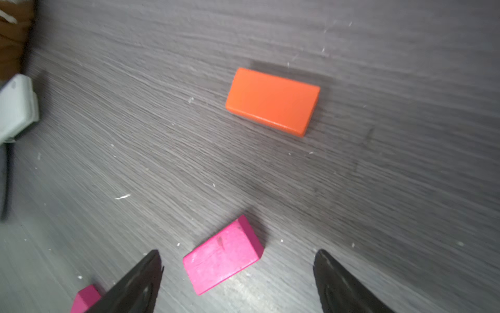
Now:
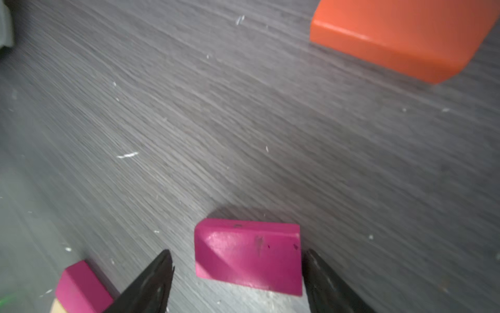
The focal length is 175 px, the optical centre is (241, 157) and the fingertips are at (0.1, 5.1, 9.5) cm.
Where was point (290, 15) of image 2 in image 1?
[220, 97]
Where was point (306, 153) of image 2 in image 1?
[237, 186]
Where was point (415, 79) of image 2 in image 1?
[291, 135]
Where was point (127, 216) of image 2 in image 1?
[124, 244]
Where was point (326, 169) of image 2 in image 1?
[251, 196]
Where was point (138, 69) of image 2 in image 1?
[128, 134]
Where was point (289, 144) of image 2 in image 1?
[227, 180]
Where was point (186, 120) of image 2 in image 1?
[161, 168]
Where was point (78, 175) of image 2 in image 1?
[87, 215]
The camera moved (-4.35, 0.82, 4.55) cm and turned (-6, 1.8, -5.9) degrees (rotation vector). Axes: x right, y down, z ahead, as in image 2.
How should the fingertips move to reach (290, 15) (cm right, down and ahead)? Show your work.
Match in image 1: (220, 97)
Lens distortion: small
With the camera's turn undone = (220, 97) rotated by (6, -1.8, 5.9) degrees = (221, 73)
Shift in x = 221 - 290 = -69 px
Pixels from centre = 221 - 241 = -20 px
Depth = (focal length × move right - pixels from centre × move ahead) / shift = (175 × (-4.35) - (-20) × 4.55) / (-69) = (-761.25 - (-91)) / (-69) = -670.25 / (-69) = 9.7 cm
Right of the camera ≈ 2.7 cm
Down from the camera ≈ -7.3 cm
Offset = (right, down, depth) - fingertips = (2.7, -7.3, 9.7) - (0.1, 5.1, 9.5) = (2.6, -12.4, 0.2) cm
Between the fingers? no
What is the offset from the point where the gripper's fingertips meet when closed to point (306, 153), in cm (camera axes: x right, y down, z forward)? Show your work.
Match in image 1: (237, 186)
Lens distortion: small
With the camera's turn undone = (237, 186) rotated by (6, -1.8, 5.9) degrees = (230, 167)
Shift in x = 230 - 306 = -76 px
Pixels from centre = 230 - 241 = -11 px
Depth = (focal length × move right - pixels from centre × move ahead) / shift = (175 × (-4.35) - (-11) × 4.55) / (-76) = (-761.25 - (-50.05)) / (-76) = -711.2 / (-76) = 9.4 cm
Right of the camera = (x - centre x) × depth / focal length = (306 - 241) × 9.4 / 175 = 3.5 cm
Down from the camera = (y - centre y) × depth / focal length = (153 - 157) × 9.4 / 175 = -0.2 cm
Offset = (right, down, depth) - fingertips = (3.5, -0.2, 9.4) - (0.1, 5.1, 9.5) = (3.4, -5.3, -0.1) cm
Between the fingers? no
